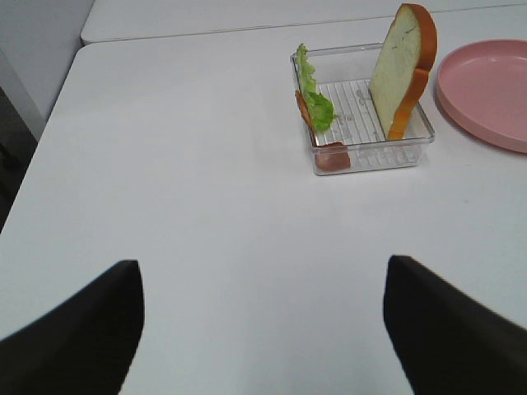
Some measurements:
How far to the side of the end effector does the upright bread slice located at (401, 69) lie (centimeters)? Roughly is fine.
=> 16 centimeters right
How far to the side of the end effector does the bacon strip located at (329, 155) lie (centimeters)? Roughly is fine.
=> 8 centimeters right
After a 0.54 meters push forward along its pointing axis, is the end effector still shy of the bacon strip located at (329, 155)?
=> no
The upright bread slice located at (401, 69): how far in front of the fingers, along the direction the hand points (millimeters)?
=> about 370 millimeters
